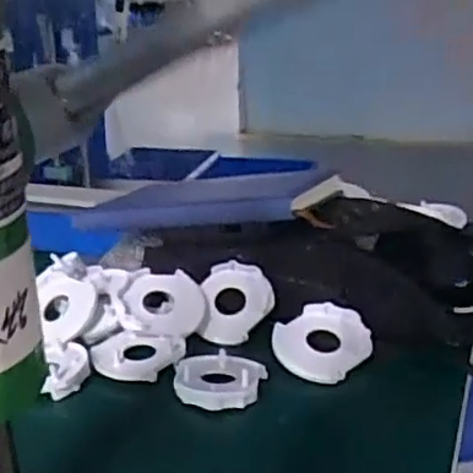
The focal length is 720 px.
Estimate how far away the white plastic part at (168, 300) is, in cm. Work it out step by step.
Edge pixels: (122, 303), (206, 303)
Actual size ~ 6.6 cm
Apparent size = 206 - 122 = 84 px
Depth = focal length * actual size / apparent size = 720 * 6.6 / 84 = 56.6 cm
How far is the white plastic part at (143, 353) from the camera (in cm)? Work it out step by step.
Edge pixels: (89, 349), (186, 353)
Actual size ~ 7.2 cm
Apparent size = sqrt((186 - 89)**2 + (353 - 349)**2) = 97 px
Depth = focal length * actual size / apparent size = 720 * 7.2 / 97 = 53.4 cm
